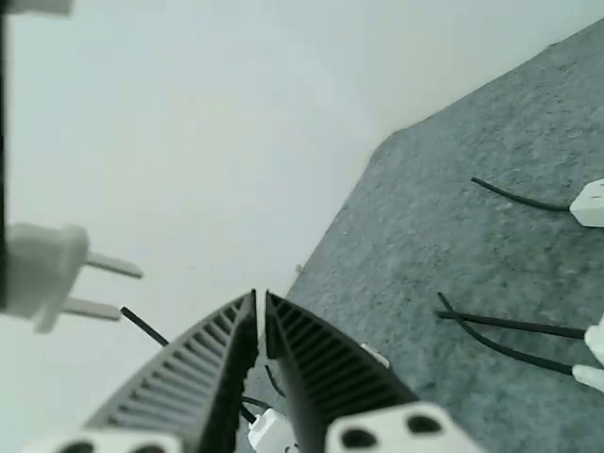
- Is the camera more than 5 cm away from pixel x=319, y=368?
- Yes.
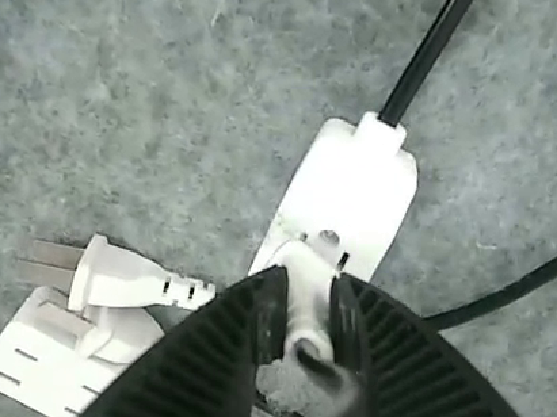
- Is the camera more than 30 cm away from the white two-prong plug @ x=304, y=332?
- No.
